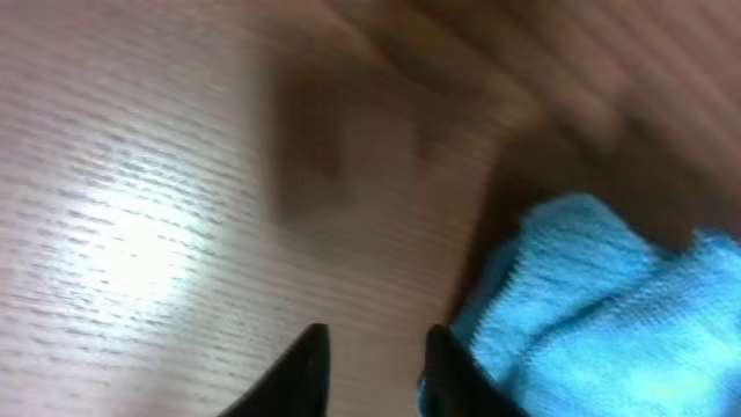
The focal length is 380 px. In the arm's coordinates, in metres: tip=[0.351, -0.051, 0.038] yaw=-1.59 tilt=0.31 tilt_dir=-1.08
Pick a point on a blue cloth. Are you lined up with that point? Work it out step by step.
Blue cloth: pixel (598, 323)
Where the gripper would land: (334, 260)
Error right in the picture ≈ 0.075 m
Error up in the picture ≈ -0.008 m
Picture right, in the arm's axes = (cos(yaw), sin(yaw)) = (cos(-1.59), sin(-1.59)) = (-0.019, -1.000)
Picture up, in the arm's axes = (-sin(yaw), cos(yaw)) = (1.000, -0.019)
Move = error right * picture right + error up * picture up = 0.075 * (-0.019, -1.000) + (-0.008) * (1.000, -0.019) = (-0.009, -0.075) m
New position = tip + move = (0.351, -0.051) + (-0.009, -0.075) = (0.342, -0.126) m
Distance to move = sqrt((-0.009)^2 + (-0.075)^2) = 0.076 m
Lined up (within 0.02 m)? 0.076 >= 0.02, so no
